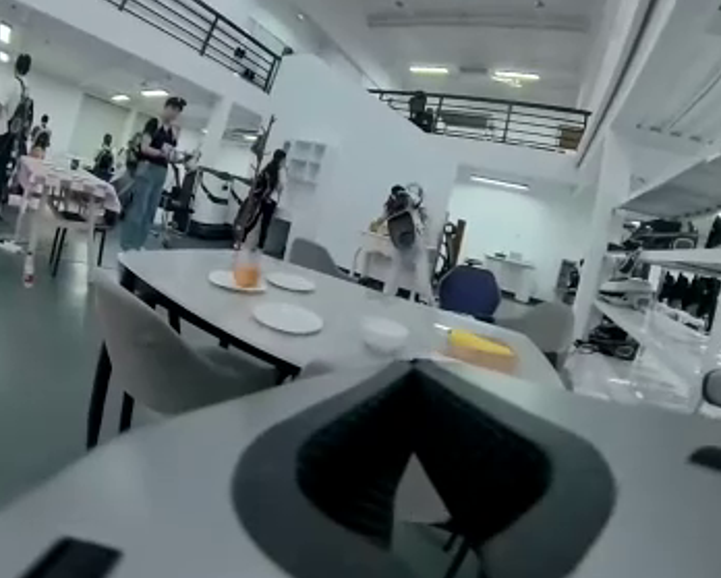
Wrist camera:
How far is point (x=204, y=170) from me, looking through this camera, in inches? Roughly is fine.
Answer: About 162 inches
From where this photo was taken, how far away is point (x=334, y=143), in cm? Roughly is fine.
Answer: About 441 centimeters
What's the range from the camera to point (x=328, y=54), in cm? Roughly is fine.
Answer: About 624 centimeters
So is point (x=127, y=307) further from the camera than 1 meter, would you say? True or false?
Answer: False
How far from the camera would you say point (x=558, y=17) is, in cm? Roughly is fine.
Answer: About 375 centimeters
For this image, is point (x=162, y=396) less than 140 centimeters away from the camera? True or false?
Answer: True
